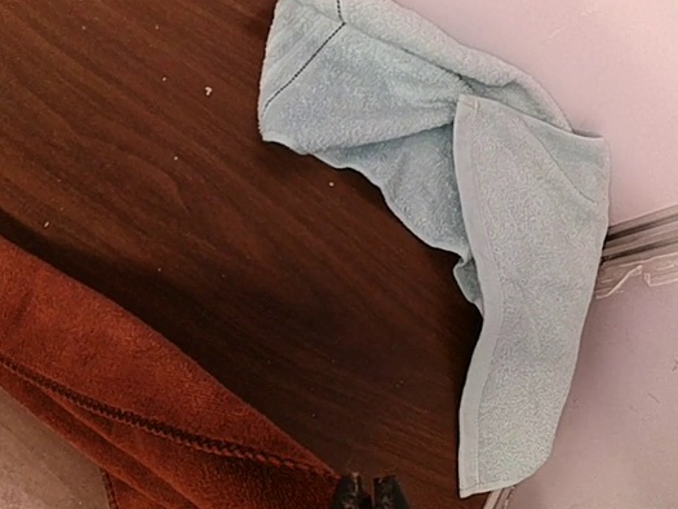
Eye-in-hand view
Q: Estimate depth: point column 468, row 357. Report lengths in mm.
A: Maybe 297 millimetres.
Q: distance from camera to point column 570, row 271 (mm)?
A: It's roughly 319 millimetres from the lens.
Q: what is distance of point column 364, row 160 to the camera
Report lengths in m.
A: Point column 364, row 160 sits about 0.287 metres away.
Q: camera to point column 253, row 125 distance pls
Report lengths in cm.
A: Maybe 28.0 centimetres.
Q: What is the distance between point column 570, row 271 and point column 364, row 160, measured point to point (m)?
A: 0.188 metres or so.
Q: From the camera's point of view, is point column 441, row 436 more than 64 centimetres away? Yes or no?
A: no
